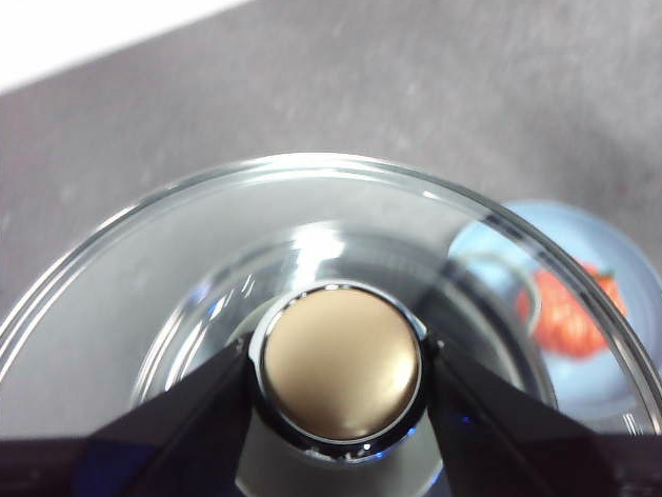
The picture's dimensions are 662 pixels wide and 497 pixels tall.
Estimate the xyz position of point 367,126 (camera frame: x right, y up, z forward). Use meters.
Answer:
(0.044, 0.145, 0.568)

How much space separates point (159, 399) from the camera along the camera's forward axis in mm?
92

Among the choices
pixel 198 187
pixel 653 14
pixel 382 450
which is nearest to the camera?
pixel 382 450

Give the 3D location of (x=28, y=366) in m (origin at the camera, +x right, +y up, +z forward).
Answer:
(-0.263, -0.103, 0.422)

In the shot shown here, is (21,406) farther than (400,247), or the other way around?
(21,406)

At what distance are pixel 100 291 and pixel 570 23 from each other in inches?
26.99

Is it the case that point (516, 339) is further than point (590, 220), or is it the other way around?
point (590, 220)

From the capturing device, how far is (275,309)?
0.114m

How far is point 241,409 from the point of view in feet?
0.357

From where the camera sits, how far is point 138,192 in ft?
1.708

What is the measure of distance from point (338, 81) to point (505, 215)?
18.63 inches

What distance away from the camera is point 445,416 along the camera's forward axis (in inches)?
4.11

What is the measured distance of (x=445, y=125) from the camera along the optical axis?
568 mm

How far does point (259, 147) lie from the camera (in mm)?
552

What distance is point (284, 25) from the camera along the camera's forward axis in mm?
664

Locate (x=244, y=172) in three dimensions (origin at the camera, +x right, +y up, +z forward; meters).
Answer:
(-0.035, 0.031, 0.194)

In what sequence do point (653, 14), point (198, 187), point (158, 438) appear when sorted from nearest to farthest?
point (158, 438) < point (198, 187) < point (653, 14)

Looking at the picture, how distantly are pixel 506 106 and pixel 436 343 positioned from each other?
1.769ft

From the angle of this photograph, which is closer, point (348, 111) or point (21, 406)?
point (21, 406)

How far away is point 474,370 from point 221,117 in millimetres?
533

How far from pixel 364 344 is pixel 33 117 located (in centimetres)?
62.3

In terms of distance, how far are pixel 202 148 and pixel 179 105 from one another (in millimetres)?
78

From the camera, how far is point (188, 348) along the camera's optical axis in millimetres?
193
